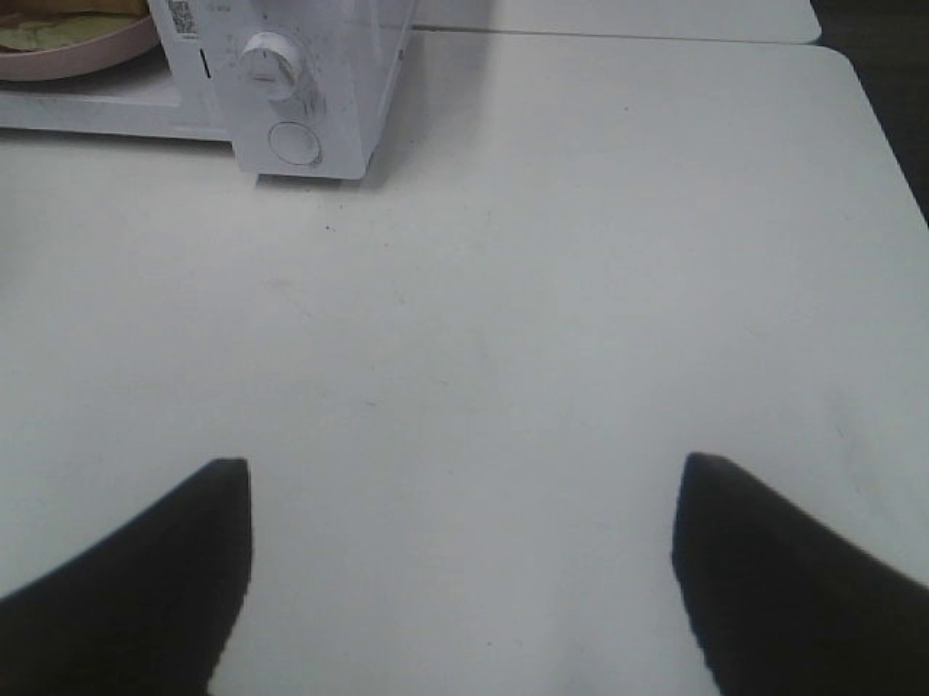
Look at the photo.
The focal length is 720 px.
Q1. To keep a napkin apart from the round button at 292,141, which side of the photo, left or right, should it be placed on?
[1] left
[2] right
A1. 2

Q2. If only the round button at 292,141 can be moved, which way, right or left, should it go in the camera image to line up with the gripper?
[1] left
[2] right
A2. 2

